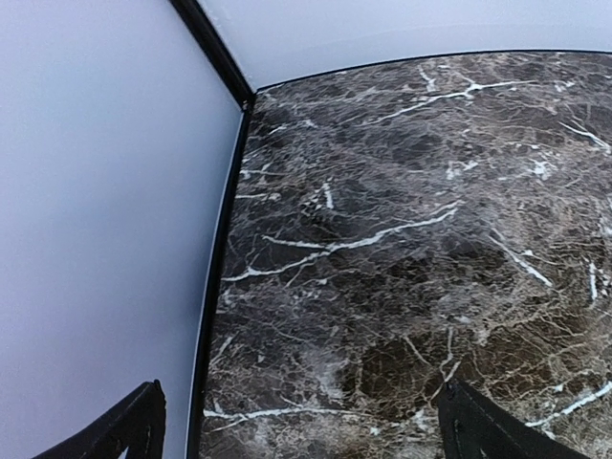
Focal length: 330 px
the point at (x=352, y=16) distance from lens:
17 in.
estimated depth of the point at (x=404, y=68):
18 in.
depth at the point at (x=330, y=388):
11 in.
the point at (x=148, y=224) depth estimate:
14 in.
